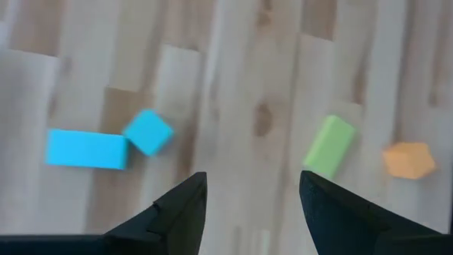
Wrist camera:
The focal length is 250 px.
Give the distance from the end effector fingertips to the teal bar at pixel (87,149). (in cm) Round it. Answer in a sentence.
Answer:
The gap between the jaw tips and the teal bar at pixel (87,149) is about 17 centimetres.
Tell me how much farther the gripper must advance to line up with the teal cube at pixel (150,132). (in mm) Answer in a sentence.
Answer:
Counting only the direction the gripper points, the teal cube at pixel (150,132) is ahead of the jaw tips by 97 millimetres.
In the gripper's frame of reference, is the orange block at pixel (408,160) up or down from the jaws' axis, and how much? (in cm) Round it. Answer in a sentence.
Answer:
In the tool frame, the vertical correction needed to align with the orange block at pixel (408,160) is 5 centimetres down.
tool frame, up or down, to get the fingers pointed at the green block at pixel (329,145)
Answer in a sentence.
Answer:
In the end effector's frame, pointing straight at the green block at pixel (329,145) requires the gripper to move down.
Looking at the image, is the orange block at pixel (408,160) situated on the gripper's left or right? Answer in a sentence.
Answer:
With respect to the fingers, the orange block at pixel (408,160) is located on the right.
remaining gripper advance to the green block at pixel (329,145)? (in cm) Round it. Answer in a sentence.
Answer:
The fingertips would come level with the green block at pixel (329,145) after a forward move of 14 centimetres.
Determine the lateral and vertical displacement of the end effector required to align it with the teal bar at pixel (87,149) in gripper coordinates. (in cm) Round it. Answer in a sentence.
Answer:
The sideways and vertical offset from the gripper's axis to the teal bar at pixel (87,149) is 13 centimetres to the left and 2 centimetres down.
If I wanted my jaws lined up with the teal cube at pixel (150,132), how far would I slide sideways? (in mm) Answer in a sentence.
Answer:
The lateral offset of the teal cube at pixel (150,132) from the gripper fingertips is 79 millimetres to the left.
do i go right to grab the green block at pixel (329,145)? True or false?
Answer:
true
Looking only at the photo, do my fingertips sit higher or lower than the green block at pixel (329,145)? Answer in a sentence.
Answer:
The fingertips are lower in the photo.
